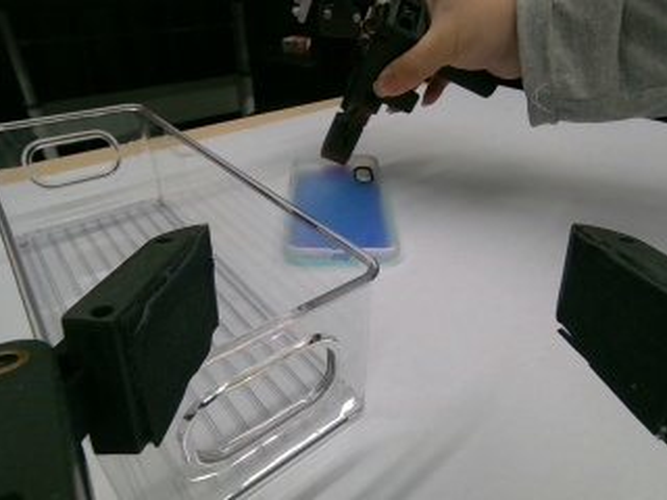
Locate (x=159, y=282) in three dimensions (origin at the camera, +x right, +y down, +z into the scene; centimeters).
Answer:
(-2.8, 0.5, 7.6)

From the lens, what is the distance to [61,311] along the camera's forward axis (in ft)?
0.829

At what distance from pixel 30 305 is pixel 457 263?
0.226 meters

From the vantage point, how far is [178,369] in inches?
3.24

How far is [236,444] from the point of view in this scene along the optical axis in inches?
6.17

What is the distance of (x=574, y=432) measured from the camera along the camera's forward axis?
185 millimetres

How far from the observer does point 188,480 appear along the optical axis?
0.486 ft

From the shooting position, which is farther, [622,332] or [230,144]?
[230,144]

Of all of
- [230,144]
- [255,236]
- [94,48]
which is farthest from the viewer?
[94,48]

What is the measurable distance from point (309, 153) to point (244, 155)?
0.062m

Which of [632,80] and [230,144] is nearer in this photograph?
[632,80]

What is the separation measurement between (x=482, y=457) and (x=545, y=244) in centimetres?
17.8

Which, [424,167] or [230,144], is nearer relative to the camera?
[424,167]

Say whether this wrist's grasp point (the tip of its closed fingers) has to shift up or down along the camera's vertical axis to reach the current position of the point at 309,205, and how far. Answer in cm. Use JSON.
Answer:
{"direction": "up", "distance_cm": 3.7}

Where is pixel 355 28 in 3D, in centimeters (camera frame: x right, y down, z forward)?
(1.6, -15.9, 32.2)

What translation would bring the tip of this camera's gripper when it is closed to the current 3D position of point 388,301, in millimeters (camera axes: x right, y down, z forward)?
(16, 27, 148)

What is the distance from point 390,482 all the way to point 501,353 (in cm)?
9.0

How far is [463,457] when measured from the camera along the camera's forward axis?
0.580ft

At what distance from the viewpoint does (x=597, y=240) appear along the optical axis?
91 millimetres

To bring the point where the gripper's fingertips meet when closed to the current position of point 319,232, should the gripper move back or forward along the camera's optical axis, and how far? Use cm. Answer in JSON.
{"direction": "forward", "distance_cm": 6.6}

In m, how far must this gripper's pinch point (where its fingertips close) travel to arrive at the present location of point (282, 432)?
0.097

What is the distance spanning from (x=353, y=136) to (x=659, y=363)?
0.319m

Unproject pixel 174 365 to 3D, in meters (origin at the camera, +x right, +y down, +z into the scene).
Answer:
(-0.028, 0.020, 0.080)

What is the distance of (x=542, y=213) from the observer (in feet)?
1.127

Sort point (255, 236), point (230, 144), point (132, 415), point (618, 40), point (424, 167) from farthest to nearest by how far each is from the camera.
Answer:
1. point (230, 144)
2. point (424, 167)
3. point (618, 40)
4. point (255, 236)
5. point (132, 415)

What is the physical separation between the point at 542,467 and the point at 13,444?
0.181 metres

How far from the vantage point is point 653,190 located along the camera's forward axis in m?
0.378
